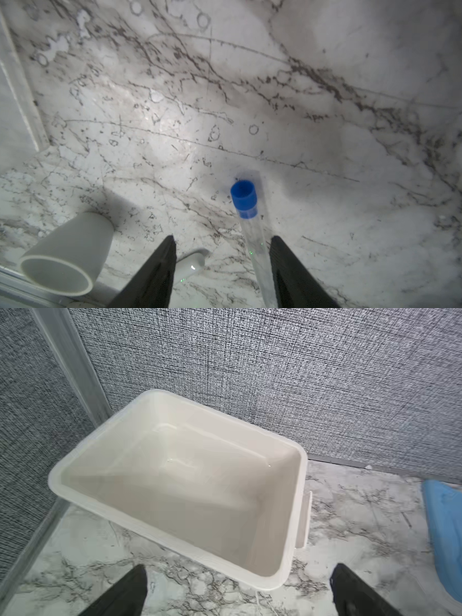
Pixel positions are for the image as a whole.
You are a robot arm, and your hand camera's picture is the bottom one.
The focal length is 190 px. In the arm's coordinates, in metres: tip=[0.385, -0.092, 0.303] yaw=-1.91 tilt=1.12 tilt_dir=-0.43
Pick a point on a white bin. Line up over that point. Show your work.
White bin: at (171, 546)
Where the gripper would land: (205, 607)
Error right in the picture ≈ -0.052 m
Error up in the picture ≈ 0.047 m
Picture right, in the arm's axes = (cos(yaw), sin(yaw)) = (cos(-1.91), sin(-1.91)) = (-0.333, -0.943)
Picture up, in the arm's axes = (-sin(yaw), cos(yaw)) = (0.943, -0.333)
Move = error right × picture right + error up × picture up = -0.052 × (-0.333, -0.943) + 0.047 × (0.943, -0.333) = (0.062, 0.033) m
Goal = tip + move = (0.385, -0.092) + (0.062, 0.033) = (0.447, -0.059) m
Distance to move = √(0.062² + 0.033²) = 0.070 m
Lined up before moving (within 0.02 m)? 0.070 ≥ 0.02, so no
